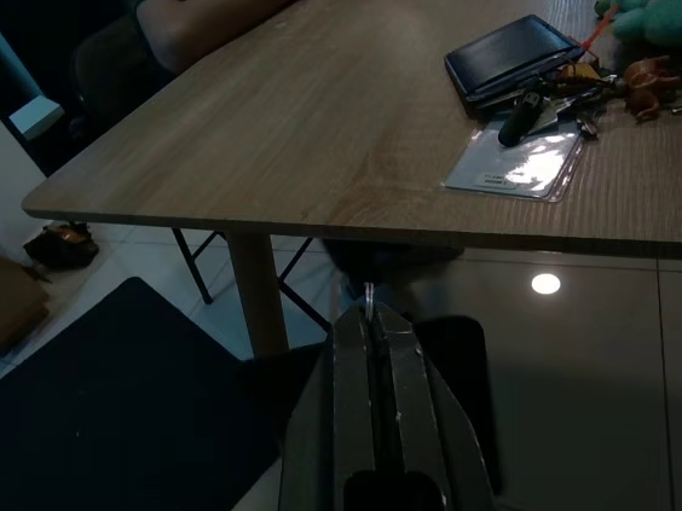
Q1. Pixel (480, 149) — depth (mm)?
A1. Approximately 274 mm.

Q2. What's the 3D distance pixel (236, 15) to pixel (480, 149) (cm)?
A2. Approximately 48.6 cm.

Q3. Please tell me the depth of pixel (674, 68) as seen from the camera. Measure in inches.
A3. Approximately 10.6 in.

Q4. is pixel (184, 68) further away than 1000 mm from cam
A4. Nope.

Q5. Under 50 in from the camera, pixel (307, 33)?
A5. Yep.

